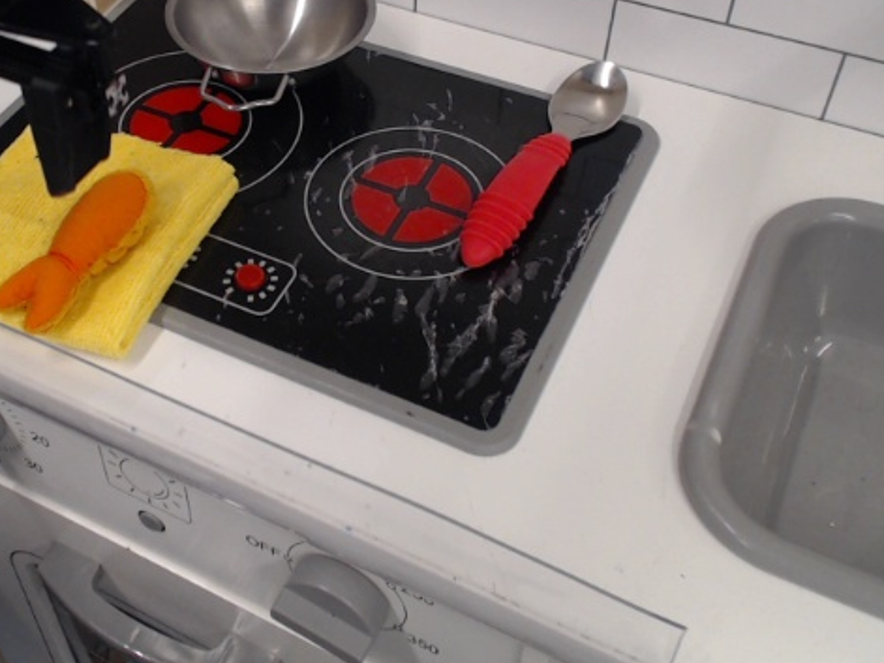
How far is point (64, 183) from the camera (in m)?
0.37
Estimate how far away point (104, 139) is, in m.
0.38
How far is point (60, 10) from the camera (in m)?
0.34
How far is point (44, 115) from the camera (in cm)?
35.0
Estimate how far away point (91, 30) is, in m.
0.34
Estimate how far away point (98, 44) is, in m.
0.33
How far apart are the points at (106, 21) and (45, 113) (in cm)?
3.5
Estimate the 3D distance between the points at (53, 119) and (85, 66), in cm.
1.9
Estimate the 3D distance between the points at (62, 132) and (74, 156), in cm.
1.2
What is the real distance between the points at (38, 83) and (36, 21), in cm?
1.8
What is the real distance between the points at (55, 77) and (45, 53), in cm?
1.9
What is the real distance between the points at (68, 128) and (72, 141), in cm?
0.6
